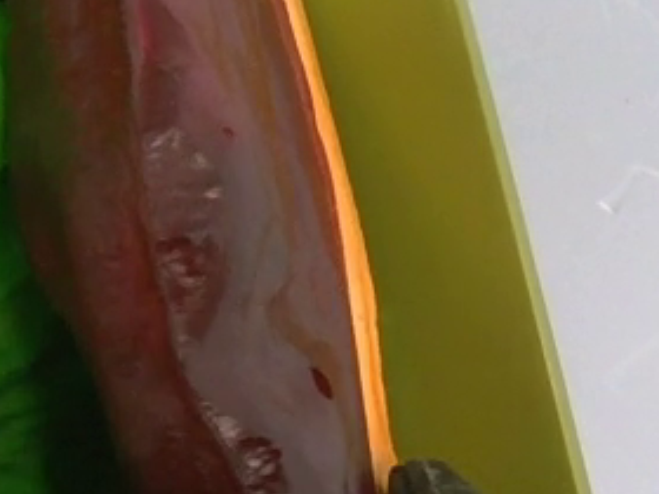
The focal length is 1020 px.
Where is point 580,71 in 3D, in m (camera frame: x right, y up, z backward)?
(0.077, 0.053, -0.321)

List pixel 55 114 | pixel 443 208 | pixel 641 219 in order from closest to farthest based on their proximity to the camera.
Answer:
1. pixel 55 114
2. pixel 443 208
3. pixel 641 219

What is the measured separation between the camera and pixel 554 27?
32.0 centimetres

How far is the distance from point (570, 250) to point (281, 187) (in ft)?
0.805

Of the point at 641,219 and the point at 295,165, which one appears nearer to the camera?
the point at 295,165

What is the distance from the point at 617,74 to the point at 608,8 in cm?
2.0

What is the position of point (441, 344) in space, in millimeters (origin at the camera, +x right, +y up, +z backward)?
(19, -17, -177)

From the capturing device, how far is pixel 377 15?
0.582ft

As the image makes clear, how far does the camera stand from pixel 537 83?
12.84 inches

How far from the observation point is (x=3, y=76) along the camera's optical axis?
0.112 metres

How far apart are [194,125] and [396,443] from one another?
0.096 metres

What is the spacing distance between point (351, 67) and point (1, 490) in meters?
0.102

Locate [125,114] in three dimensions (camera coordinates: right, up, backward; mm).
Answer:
(-20, 13, -100)

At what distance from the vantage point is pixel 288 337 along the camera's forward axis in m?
0.105

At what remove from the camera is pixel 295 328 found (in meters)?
0.106

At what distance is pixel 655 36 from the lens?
31.1 centimetres

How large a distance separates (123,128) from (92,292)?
0.64 inches

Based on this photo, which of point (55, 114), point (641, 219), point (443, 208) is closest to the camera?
point (55, 114)

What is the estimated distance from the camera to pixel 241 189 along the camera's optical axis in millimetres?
103

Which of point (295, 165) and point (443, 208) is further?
point (443, 208)

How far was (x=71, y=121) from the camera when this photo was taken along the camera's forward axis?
10.2 centimetres

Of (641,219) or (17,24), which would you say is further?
(641,219)
